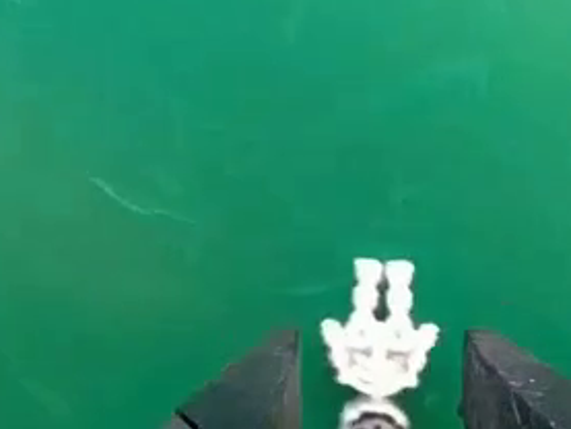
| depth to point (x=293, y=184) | 0.13 metres. |
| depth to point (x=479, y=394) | 0.09 metres. |
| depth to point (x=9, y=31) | 0.14 metres. |
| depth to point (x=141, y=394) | 0.13 metres. |
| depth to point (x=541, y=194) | 0.12 metres. |
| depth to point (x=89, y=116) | 0.14 metres. |
